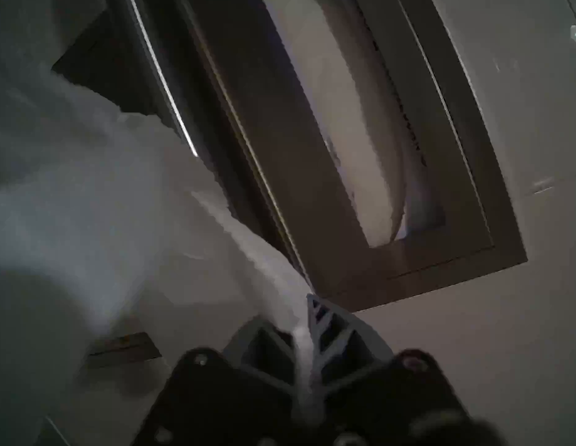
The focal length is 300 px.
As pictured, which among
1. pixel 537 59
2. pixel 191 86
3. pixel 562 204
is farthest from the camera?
pixel 191 86

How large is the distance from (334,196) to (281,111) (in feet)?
0.321

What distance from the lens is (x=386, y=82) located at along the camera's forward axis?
0.841 feet

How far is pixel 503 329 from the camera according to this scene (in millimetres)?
274

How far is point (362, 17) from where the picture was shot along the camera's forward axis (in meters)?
0.245

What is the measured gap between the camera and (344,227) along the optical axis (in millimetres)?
296

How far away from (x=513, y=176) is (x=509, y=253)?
2.80 inches

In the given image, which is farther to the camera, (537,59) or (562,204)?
(562,204)

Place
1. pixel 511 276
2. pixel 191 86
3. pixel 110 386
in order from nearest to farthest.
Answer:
pixel 511 276 → pixel 191 86 → pixel 110 386

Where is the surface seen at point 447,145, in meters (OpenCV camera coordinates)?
(0.139, -0.068, 0.246)

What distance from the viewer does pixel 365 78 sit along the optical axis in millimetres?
259

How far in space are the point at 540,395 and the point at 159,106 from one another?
1.637 ft

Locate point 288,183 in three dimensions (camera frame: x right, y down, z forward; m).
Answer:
(0.000, -0.040, 0.303)

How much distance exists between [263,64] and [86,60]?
247 millimetres

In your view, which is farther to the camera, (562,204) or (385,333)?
(385,333)

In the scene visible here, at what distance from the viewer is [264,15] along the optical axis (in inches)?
10.52

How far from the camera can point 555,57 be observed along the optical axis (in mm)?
202

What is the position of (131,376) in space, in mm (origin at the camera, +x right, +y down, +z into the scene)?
(-264, 257, 478)

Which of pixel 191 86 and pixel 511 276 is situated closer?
pixel 511 276

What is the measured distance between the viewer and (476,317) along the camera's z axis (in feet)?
0.916

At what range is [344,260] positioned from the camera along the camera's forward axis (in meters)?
0.304

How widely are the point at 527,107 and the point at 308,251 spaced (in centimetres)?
24.6

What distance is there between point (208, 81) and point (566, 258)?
0.397 meters
